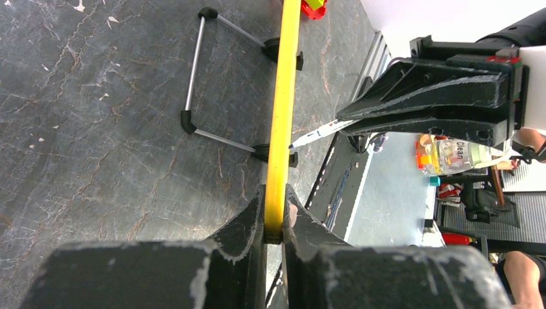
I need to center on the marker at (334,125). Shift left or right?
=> Right
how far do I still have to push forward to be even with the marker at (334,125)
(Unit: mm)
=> ~108 millimetres
